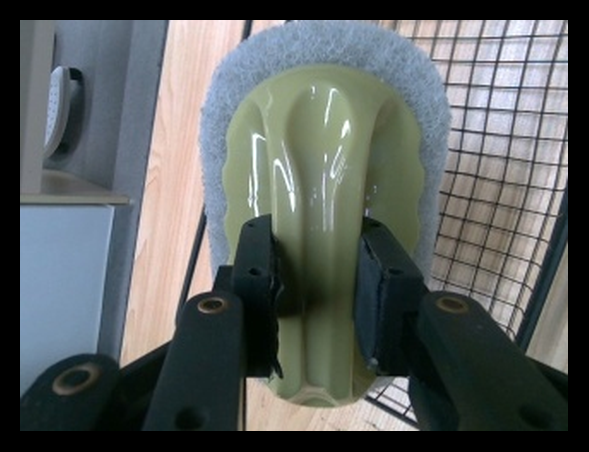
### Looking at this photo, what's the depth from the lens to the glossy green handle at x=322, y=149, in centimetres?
Its depth is about 9.0cm.

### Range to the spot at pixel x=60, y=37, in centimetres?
I'd estimate 165.9cm.

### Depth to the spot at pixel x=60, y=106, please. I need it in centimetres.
It's 147.8cm away.

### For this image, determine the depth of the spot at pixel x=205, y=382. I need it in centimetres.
It's roughly 5.4cm from the lens.

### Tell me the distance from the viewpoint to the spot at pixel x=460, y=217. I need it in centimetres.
Depth: 23.0cm.

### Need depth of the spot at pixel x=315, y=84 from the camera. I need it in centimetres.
I'd estimate 9.0cm.

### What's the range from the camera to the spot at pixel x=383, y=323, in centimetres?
8.1cm or so.

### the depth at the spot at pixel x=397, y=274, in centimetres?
It's about 8.0cm away.

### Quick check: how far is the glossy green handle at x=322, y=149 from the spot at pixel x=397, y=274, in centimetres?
Close to 3.4cm.

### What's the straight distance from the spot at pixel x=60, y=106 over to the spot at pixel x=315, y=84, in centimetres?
Roughly 175.6cm.

